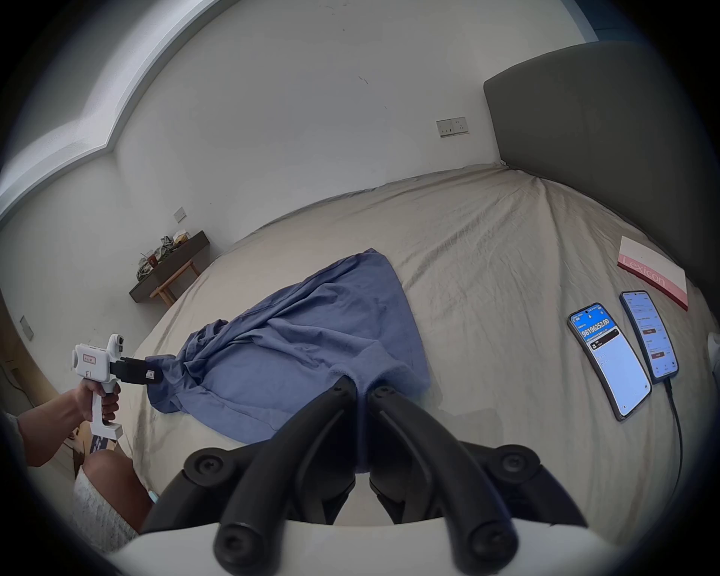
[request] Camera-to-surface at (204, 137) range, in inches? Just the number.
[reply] 39.4
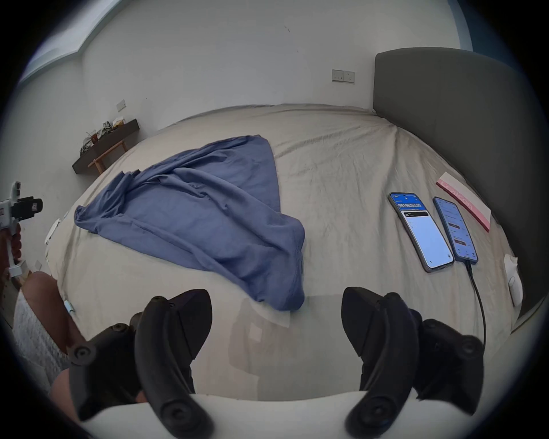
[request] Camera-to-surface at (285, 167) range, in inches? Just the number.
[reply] 13.3
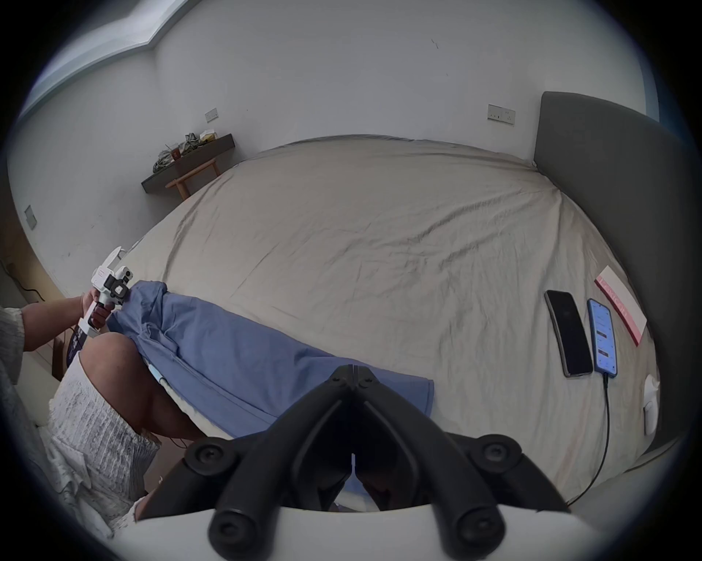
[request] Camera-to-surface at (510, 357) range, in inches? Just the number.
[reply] 8.4
